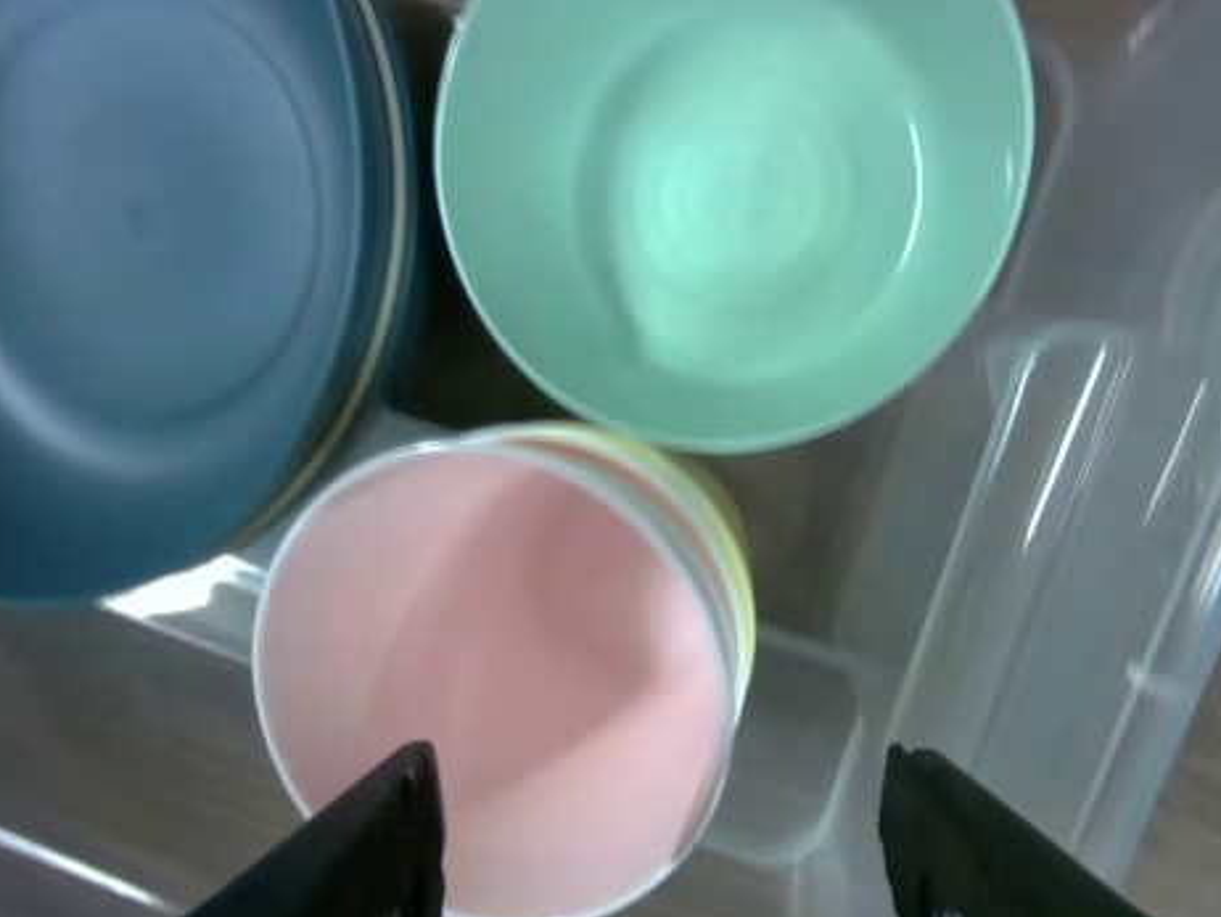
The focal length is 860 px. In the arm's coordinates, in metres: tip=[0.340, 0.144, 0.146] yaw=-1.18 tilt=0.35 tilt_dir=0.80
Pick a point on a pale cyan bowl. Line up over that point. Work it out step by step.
Pale cyan bowl: pixel (730, 165)
Where the gripper would land: (765, 531)
Gap right in the picture ≈ -0.009 m
Gap up in the picture ≈ 0.099 m
Picture right, in the arm's axes = (cos(yaw), sin(yaw)) = (cos(-1.18), sin(-1.18)) = (0.381, -0.925)
Picture up, in the arm's axes = (-sin(yaw), cos(yaw)) = (0.925, 0.381)
Move = gap right * picture right + gap up * picture up = -0.009 * (0.381, -0.925) + 0.099 * (0.925, 0.381) = (0.088, 0.046) m
Goal = tip + move = (0.340, 0.144) + (0.088, 0.046) = (0.428, 0.190) m
Length of the move = sqrt(0.088^2 + 0.046^2) = 0.099 m
Lined up to begin with (within 0.02 m)? 0.099 >= 0.02, so no
